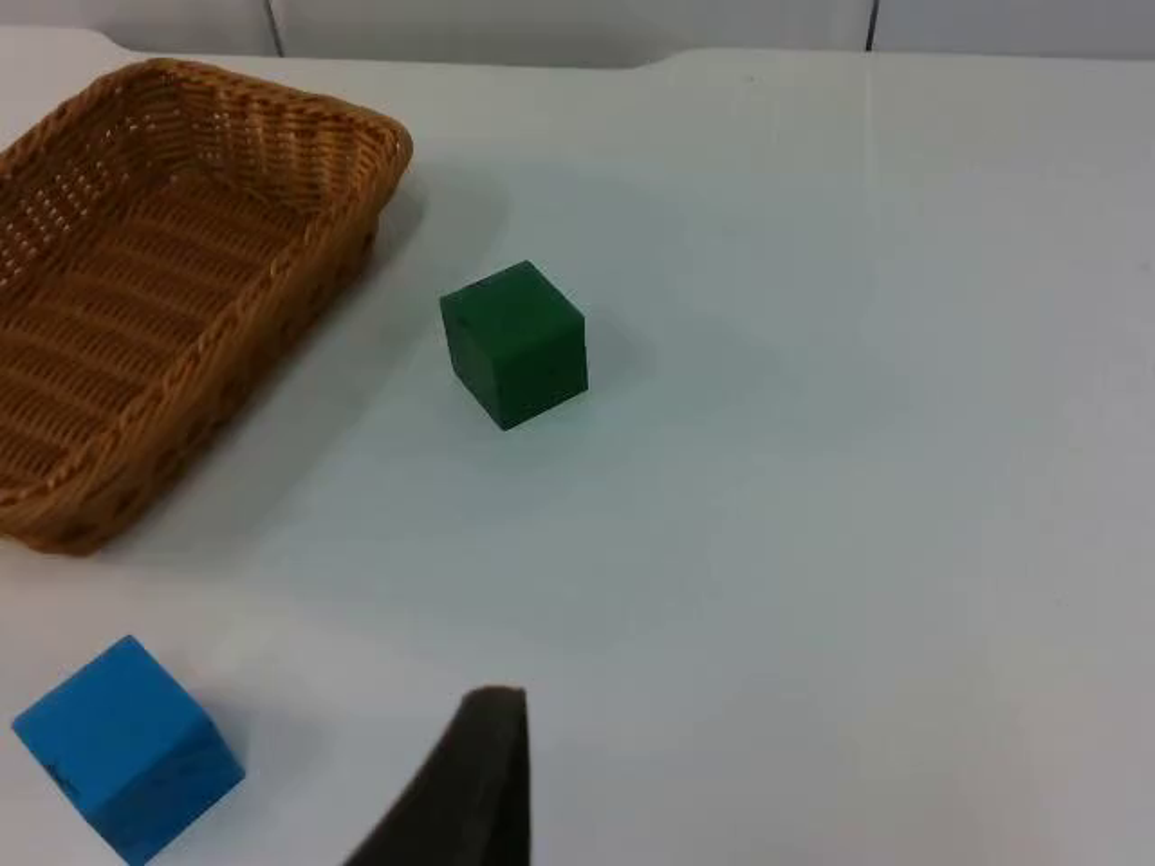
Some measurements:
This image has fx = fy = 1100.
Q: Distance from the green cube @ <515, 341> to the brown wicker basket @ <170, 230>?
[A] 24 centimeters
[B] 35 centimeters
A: [A]
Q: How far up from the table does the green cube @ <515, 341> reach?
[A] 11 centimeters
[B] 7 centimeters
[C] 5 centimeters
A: [C]
